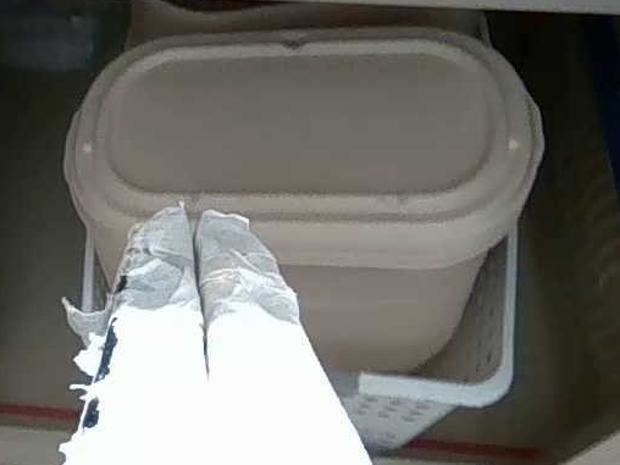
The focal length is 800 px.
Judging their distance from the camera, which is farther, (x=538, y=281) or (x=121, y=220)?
(x=538, y=281)

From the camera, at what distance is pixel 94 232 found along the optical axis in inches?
16.72

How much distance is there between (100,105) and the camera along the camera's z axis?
43.5 centimetres

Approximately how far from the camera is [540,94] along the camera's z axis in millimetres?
723

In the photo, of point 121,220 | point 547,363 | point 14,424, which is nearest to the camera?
point 121,220

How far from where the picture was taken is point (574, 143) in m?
0.67

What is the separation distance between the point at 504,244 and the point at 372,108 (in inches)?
6.37

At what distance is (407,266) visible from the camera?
0.41m

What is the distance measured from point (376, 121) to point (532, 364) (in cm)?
33.4

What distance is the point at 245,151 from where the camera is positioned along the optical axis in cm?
41.2

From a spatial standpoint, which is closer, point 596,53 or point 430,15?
point 430,15

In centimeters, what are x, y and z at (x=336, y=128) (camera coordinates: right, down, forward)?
(1.1, -5.2, 42.0)

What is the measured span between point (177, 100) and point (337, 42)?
0.303ft

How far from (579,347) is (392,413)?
0.18 meters

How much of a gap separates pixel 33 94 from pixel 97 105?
414 mm

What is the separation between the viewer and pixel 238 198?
39.9 cm

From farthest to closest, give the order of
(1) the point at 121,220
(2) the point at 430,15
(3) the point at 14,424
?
1. (3) the point at 14,424
2. (2) the point at 430,15
3. (1) the point at 121,220

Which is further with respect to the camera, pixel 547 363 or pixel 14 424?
pixel 547 363

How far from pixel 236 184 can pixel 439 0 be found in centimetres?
12.3

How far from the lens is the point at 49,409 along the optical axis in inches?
24.14

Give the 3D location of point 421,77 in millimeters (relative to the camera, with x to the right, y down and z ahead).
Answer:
(54, -79, 436)

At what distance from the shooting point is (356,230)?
0.39m

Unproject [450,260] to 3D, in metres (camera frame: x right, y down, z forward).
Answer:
(0.066, 0.014, 0.412)
